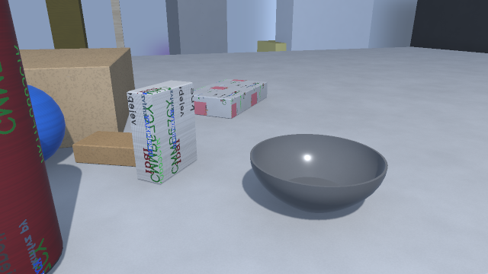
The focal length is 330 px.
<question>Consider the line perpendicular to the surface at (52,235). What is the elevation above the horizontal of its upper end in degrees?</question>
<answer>0 degrees</answer>
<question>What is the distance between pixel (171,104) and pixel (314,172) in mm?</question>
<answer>113 millimetres</answer>
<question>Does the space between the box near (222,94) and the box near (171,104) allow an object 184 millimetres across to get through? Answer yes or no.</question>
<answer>no</answer>
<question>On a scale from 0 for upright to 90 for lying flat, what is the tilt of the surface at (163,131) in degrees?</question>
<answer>0 degrees</answer>
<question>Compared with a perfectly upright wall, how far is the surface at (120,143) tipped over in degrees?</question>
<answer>89 degrees</answer>
